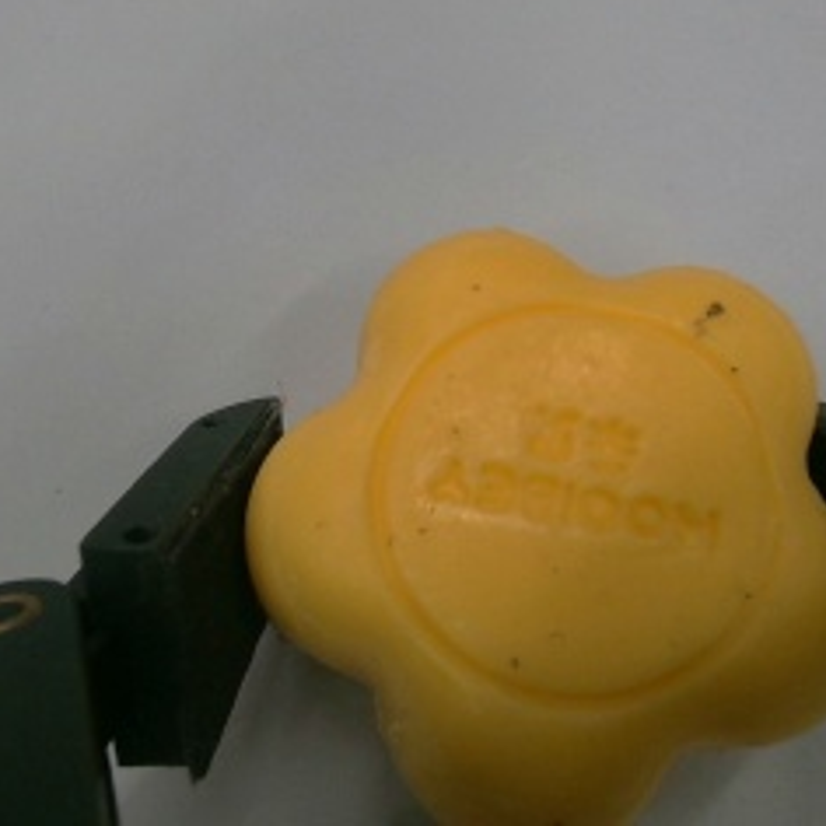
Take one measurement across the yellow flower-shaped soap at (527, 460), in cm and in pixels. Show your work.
True span ≈ 5.2 cm
Opposite edges: (421, 252), (675, 751)
Span in the image = √((675 - 421)² + (751 - 252)²) = 560 px
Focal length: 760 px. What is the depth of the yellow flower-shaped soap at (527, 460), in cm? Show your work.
Distance from the camera = focal length × true span / span in the image = 760 × 5.2 / 560 = 7.1 cm
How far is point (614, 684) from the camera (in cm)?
6.3
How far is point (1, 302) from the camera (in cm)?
11.6
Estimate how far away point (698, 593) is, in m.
0.065
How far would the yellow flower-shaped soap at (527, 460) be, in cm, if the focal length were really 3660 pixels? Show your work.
Distance from the camera = focal length × true span / span in the image = 3660 × 5.2 / 560 = 34.0 cm
